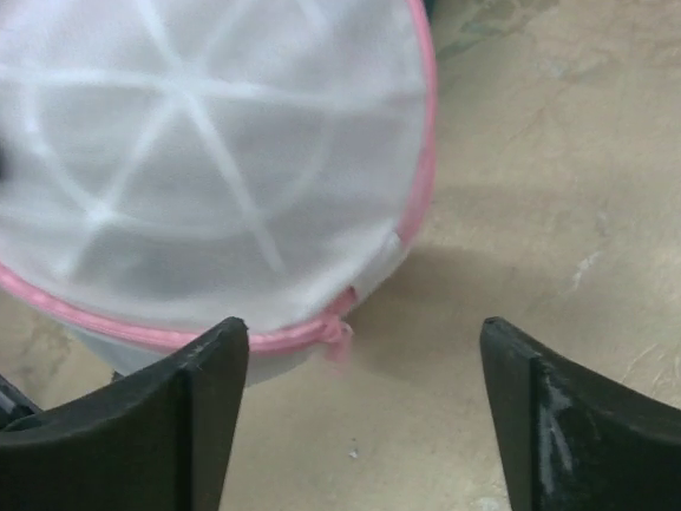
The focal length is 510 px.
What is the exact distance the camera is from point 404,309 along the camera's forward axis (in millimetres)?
307

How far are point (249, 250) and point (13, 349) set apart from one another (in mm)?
504

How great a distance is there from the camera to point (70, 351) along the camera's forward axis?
48.8 centimetres

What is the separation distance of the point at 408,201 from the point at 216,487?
105 mm

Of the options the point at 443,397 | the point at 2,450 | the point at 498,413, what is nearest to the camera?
the point at 2,450

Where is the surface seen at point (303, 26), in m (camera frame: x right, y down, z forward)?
(-0.011, -0.068, 0.155)

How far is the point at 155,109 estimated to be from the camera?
0.501 feet

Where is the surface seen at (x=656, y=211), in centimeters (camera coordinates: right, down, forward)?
(15.8, -2.2, 24.7)

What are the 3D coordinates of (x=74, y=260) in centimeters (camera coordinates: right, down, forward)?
(-7.9, 0.2, 15.8)

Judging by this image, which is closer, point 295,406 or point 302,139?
point 302,139

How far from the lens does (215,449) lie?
0.118 meters

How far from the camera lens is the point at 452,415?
10.49 inches

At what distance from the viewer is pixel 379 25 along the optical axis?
0.161m

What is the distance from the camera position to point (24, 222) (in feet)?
0.512

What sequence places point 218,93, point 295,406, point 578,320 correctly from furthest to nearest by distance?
1. point 295,406
2. point 578,320
3. point 218,93

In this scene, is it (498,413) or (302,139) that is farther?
(302,139)

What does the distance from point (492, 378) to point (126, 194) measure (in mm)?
118

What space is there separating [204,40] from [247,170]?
3.9 centimetres

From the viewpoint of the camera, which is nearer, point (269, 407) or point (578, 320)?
point (578, 320)

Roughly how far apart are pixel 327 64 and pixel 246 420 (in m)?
0.257

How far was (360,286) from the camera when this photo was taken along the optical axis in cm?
17.7

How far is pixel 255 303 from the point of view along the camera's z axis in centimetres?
16.8

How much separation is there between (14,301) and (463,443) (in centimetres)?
53.3
